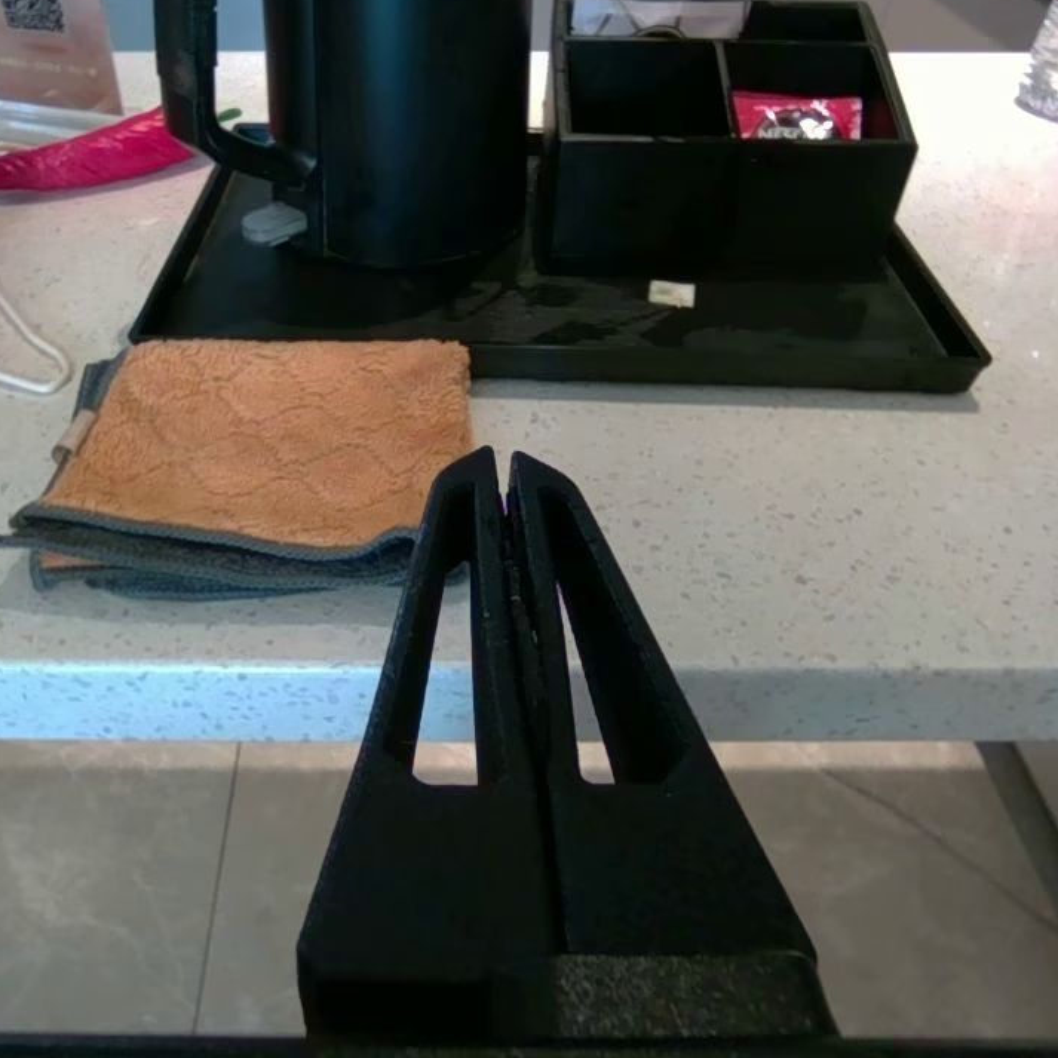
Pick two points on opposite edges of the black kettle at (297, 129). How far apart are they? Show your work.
Real size ~ 16.6 cm
Endpoints: (171, 129), (526, 129)
Size in the image = 526 - 171 = 355 px
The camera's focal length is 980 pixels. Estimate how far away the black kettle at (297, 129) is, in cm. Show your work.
Depth = focal length * real size / size in the image = 980 * 16.6 / 355 = 45.8 cm
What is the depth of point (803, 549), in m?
0.34
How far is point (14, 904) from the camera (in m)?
1.16
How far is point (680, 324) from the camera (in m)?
0.45
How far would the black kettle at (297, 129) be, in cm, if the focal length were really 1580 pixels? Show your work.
Depth = focal length * real size / size in the image = 1580 * 16.6 / 355 = 73.9 cm
